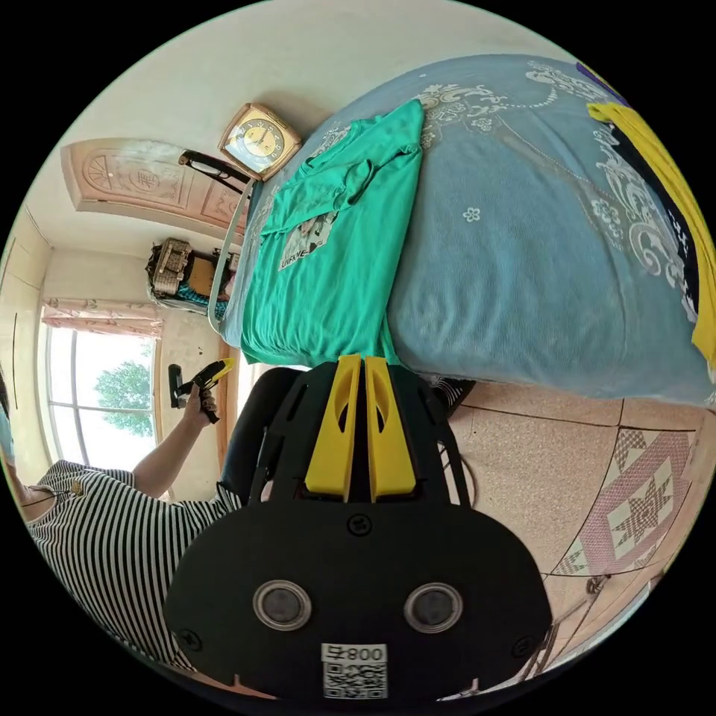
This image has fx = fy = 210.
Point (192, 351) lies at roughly 269.8 cm from the camera.
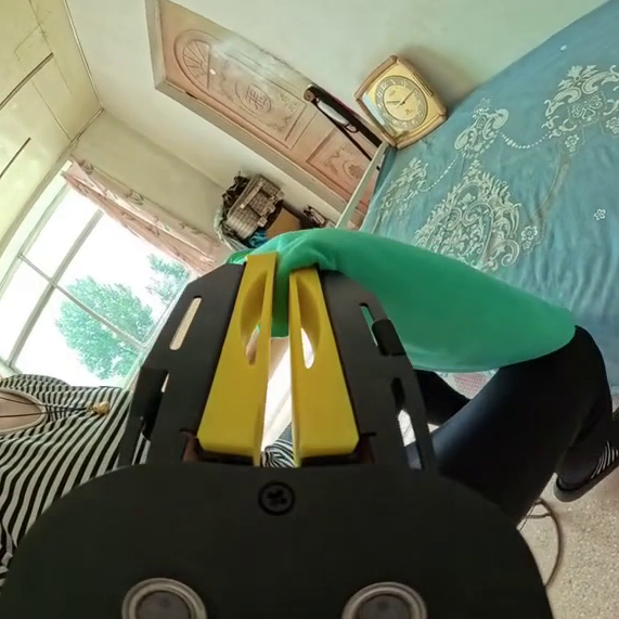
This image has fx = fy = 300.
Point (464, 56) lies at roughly 97.6 cm from the camera.
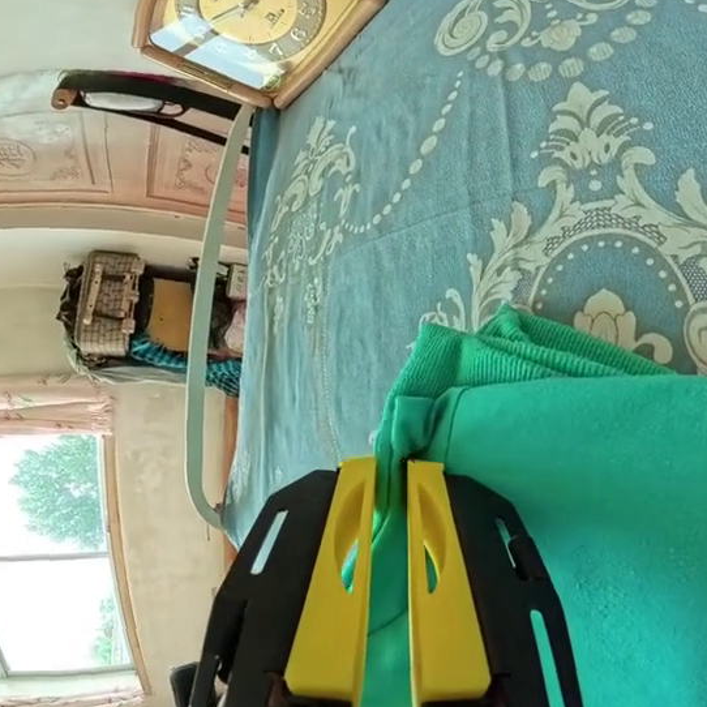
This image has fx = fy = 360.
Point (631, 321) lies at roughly 16.1 cm from the camera.
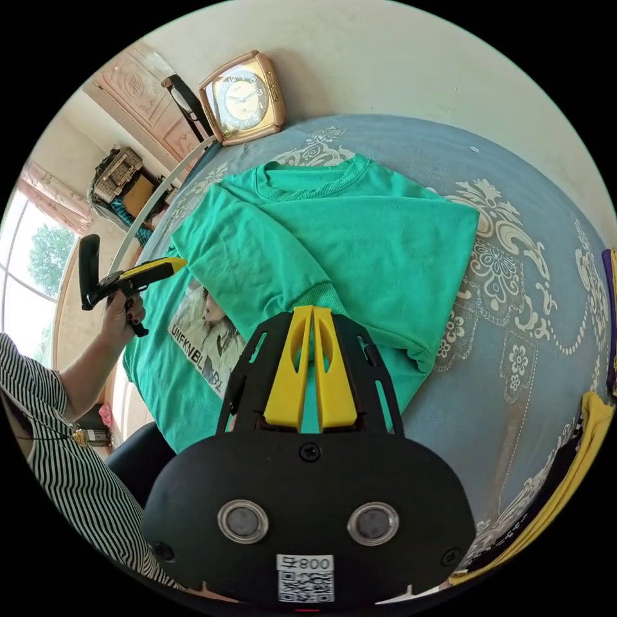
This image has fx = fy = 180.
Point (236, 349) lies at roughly 27.4 cm from the camera.
